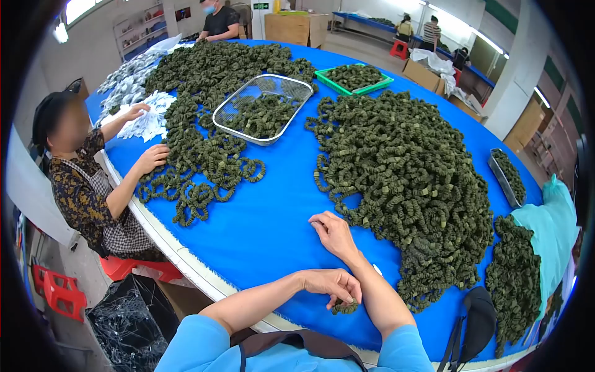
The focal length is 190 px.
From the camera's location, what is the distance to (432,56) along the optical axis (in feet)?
7.391

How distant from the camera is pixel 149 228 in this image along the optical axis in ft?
1.400

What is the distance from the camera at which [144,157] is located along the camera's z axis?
0.488 m

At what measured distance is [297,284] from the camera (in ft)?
1.152

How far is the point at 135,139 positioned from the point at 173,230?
58.3 centimetres

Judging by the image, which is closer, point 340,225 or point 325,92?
point 340,225

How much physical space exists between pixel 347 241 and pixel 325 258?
0.078m

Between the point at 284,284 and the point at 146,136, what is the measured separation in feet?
2.740

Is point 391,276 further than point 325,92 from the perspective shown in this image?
No

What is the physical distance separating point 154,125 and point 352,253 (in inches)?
36.56

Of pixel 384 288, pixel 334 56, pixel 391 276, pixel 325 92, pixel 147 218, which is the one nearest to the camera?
pixel 384 288

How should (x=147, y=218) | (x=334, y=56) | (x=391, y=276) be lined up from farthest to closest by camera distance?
(x=334, y=56)
(x=147, y=218)
(x=391, y=276)

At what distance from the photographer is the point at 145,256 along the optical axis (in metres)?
0.642

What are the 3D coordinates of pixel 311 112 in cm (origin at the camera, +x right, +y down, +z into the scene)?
(5.0, -27.8, 72.2)

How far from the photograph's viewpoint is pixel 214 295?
1.188 feet

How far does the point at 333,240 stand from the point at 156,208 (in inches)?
20.49

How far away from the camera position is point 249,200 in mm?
501

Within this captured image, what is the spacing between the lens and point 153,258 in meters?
0.715

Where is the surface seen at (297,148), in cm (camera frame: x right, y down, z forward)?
(-0.5, -11.0, 61.6)

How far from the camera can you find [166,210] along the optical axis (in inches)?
18.17

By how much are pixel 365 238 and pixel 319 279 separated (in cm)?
18.4

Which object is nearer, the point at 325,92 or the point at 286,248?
the point at 286,248

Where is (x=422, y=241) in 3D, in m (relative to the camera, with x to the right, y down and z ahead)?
(0.306, 0.147, 0.384)
